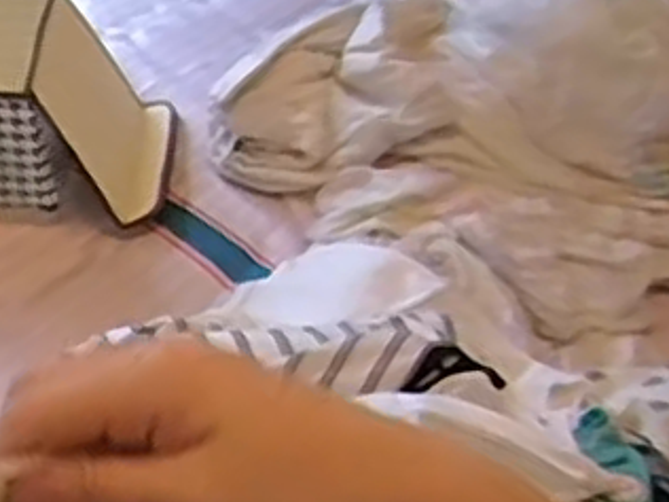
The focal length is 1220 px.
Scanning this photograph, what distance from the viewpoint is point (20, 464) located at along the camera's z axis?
0.34 meters

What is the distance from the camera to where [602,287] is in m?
1.33

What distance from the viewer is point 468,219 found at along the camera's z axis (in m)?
1.34

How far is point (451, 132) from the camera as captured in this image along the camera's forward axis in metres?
1.41

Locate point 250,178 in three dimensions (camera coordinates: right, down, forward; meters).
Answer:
(-0.100, -0.085, 1.439)

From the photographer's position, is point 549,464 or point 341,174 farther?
point 341,174

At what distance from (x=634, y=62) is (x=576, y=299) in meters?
0.30

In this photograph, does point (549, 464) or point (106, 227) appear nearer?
point (549, 464)

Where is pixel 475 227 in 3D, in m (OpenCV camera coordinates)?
(0.151, -0.026, 1.332)

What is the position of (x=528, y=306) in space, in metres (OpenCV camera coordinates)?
(0.202, 0.057, 1.300)

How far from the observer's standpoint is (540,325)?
4.246 ft

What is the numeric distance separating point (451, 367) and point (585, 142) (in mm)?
473

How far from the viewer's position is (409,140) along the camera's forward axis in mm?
1421

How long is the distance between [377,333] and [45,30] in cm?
61.2

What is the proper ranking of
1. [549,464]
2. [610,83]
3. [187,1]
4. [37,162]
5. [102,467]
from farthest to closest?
[187,1], [610,83], [37,162], [549,464], [102,467]

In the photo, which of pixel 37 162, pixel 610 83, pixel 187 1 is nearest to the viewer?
pixel 37 162

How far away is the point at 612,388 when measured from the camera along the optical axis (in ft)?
4.03

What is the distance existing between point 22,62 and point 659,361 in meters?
0.80

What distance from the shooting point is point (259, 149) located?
1.43 m

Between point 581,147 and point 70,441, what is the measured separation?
1.19 meters

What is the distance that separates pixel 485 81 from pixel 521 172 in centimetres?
11.6

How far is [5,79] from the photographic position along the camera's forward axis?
142.4 cm

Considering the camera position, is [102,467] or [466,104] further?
[466,104]
